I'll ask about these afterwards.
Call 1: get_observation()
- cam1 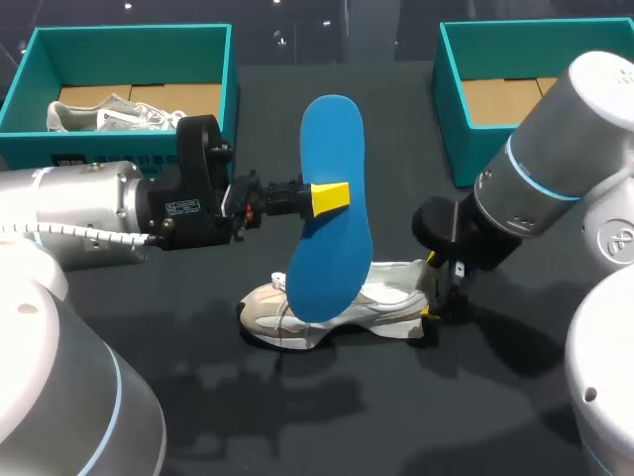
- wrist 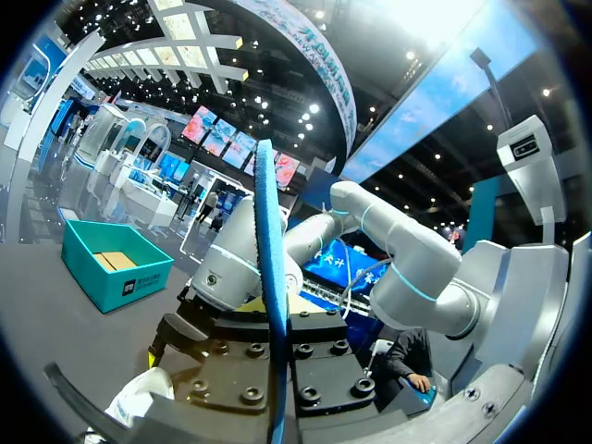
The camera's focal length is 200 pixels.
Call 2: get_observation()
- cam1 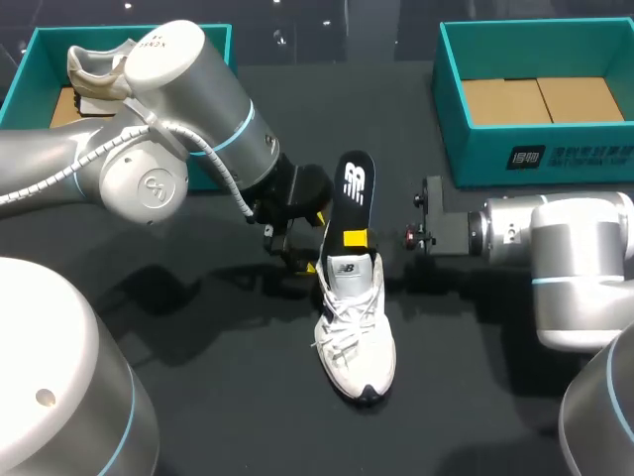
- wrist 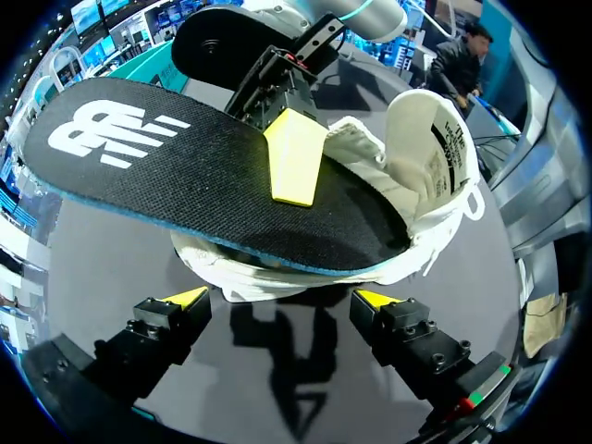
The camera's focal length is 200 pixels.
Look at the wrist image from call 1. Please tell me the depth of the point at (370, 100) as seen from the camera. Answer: I'd say 3.74 m.
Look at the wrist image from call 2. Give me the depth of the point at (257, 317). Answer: The camera is 0.17 m from the point at (257, 317).
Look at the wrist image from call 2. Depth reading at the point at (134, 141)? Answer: 0.05 m from the camera.
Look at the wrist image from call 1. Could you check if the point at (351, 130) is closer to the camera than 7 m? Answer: Yes.
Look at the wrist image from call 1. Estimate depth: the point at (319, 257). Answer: It's 2.28 m away.
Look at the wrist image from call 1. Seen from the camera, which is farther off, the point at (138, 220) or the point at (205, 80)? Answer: The farther one is the point at (205, 80).
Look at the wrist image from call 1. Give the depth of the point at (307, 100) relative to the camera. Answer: Around 4.33 m.
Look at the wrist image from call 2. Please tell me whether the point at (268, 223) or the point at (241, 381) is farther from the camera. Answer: That would be the point at (241, 381).
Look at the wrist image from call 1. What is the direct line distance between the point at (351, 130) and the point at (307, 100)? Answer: My estimate is 1.37 m.
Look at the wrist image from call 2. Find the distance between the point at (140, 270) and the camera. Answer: About 0.18 m from the camera.
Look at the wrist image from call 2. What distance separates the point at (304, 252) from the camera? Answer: That's 0.08 m.
